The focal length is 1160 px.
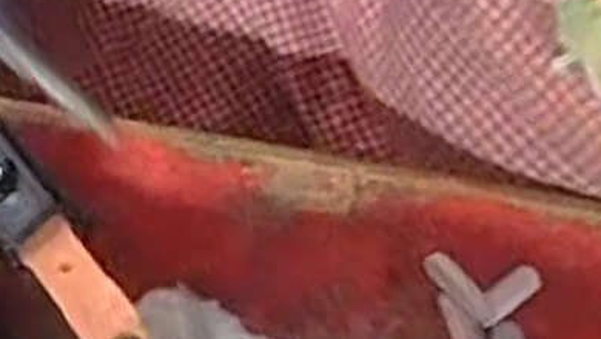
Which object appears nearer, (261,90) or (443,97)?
(443,97)

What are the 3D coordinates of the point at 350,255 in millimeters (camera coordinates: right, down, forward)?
(14, 25, 340)

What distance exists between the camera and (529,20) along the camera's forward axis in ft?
1.03

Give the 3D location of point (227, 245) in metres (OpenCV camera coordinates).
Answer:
(-0.021, 0.022, 0.337)

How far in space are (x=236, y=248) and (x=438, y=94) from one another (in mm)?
89

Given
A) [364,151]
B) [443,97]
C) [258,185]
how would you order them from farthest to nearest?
[364,151], [443,97], [258,185]

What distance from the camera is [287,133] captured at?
0.44m

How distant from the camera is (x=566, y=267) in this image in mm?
346

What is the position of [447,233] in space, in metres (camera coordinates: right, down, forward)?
(0.042, 0.018, 0.344)

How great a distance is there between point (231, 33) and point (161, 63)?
0.03 m

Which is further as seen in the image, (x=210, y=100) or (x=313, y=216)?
(x=210, y=100)

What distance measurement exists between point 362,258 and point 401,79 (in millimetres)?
78

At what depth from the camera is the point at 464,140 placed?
374mm

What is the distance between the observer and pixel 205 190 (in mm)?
338

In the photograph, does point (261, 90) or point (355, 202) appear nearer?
point (355, 202)

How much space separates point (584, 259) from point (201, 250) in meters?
0.11

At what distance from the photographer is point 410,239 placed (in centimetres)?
34.2

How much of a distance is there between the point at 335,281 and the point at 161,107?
138mm

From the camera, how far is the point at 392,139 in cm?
43.5

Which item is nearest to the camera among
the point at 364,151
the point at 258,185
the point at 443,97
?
the point at 258,185

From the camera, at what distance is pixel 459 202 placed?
13.60 inches

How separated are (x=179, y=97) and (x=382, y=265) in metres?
0.14

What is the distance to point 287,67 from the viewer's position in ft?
1.45
